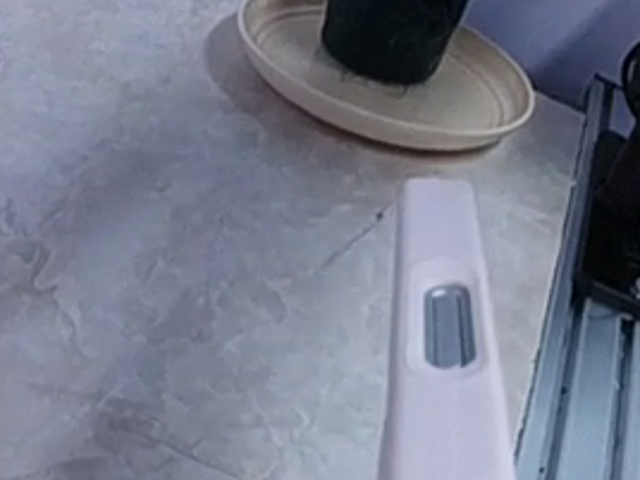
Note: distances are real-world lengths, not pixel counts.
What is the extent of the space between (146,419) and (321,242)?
13.9 cm

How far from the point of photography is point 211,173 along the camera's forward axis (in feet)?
1.41

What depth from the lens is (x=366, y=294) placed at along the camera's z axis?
1.262 ft

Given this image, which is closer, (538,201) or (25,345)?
(25,345)

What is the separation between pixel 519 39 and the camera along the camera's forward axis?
0.69 metres

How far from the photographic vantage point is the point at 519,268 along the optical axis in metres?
0.43

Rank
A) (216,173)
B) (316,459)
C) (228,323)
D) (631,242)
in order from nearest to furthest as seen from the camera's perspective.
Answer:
1. (316,459)
2. (228,323)
3. (216,173)
4. (631,242)

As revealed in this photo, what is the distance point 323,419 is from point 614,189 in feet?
0.85

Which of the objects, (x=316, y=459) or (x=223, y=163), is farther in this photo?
(x=223, y=163)

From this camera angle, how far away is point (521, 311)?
0.41 meters

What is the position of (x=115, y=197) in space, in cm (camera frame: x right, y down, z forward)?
(-9.7, -2.1, 39.5)

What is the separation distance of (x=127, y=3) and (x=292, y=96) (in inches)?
6.19

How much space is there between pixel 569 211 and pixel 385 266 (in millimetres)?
152

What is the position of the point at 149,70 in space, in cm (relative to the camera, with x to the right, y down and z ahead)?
(-10.2, -10.1, 49.2)

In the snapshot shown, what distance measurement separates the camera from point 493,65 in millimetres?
581

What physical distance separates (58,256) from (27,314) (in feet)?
0.12

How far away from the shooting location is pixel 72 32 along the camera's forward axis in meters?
0.51

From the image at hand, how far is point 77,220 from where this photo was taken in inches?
14.72

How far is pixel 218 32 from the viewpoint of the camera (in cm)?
55.4

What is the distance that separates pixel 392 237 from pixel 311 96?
105 millimetres

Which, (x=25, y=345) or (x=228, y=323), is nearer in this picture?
(x=25, y=345)

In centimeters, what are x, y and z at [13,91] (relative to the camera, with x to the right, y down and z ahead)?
(-16.9, -8.3, 44.1)

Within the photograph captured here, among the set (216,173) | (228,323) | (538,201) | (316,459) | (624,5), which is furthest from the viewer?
(624,5)
